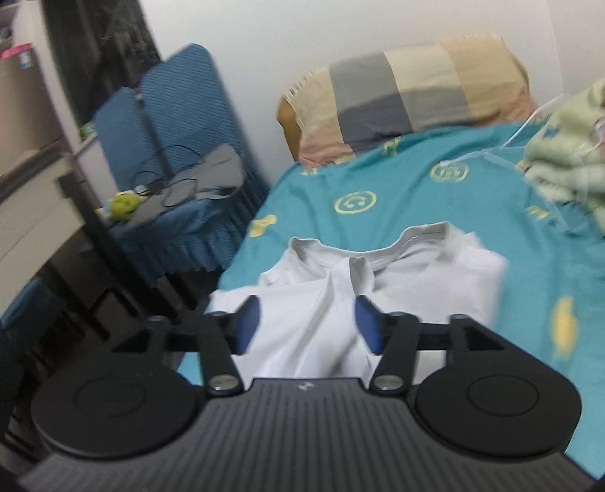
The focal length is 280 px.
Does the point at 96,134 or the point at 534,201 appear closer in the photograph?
the point at 534,201

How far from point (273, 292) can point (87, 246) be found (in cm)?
108.3

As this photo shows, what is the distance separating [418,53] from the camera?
0.629 m

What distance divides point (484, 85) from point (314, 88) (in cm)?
49.0

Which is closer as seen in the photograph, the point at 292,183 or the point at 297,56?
the point at 292,183

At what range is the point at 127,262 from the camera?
605mm

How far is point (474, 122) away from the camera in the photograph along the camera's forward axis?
0.569 meters

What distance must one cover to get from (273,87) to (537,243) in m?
0.957

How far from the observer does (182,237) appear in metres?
0.844

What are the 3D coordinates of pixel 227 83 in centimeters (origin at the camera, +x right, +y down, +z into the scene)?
(-31.1, -58.9, 95.1)

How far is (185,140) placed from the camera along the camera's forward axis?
103.9 cm

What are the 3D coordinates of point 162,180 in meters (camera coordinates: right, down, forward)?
(-0.597, -0.223, 1.036)

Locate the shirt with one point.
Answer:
(314, 310)

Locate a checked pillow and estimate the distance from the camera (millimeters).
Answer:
[408,98], 615 millimeters

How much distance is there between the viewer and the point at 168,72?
909mm

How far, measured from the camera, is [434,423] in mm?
42

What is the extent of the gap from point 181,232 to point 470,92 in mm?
920

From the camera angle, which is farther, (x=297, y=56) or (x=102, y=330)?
(x=102, y=330)

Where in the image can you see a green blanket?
(567,159)

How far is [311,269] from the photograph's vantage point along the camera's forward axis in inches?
13.54
